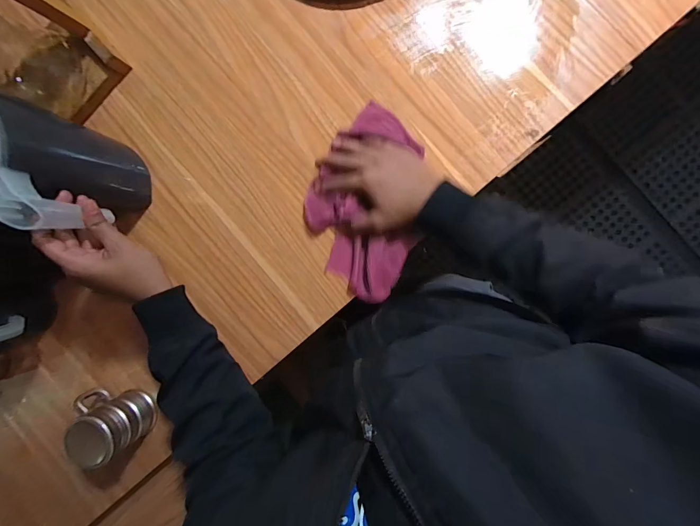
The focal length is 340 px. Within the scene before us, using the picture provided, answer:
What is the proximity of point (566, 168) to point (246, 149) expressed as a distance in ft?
4.35

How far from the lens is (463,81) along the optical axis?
44.3cm

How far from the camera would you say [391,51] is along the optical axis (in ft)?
1.49

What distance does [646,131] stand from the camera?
1.31 meters

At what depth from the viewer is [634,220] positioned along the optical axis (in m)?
1.33

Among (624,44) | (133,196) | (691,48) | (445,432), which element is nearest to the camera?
(445,432)

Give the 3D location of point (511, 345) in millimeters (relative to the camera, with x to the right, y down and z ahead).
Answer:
(127, 65, 265)

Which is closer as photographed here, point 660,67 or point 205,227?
point 205,227

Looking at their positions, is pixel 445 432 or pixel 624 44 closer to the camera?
pixel 445 432

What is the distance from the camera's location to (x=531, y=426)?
18.1 cm

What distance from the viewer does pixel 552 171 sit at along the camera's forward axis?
52.26 inches

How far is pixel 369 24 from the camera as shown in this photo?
457mm

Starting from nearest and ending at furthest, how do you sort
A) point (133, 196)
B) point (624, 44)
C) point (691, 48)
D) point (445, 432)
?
point (445, 432)
point (624, 44)
point (133, 196)
point (691, 48)

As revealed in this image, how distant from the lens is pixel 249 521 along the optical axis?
0.38m

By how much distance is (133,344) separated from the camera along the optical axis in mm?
547

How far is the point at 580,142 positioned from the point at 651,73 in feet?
1.08

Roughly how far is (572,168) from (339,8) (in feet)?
4.11

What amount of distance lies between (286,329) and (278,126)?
0.965 feet

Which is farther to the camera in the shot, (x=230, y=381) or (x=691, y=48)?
(x=691, y=48)

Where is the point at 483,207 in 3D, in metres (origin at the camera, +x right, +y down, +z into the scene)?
(0.151, -0.063, 0.379)

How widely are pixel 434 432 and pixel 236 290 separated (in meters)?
0.38

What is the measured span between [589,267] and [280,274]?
1.231ft

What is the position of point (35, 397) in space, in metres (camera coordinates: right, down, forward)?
(-0.537, 0.229, 0.572)
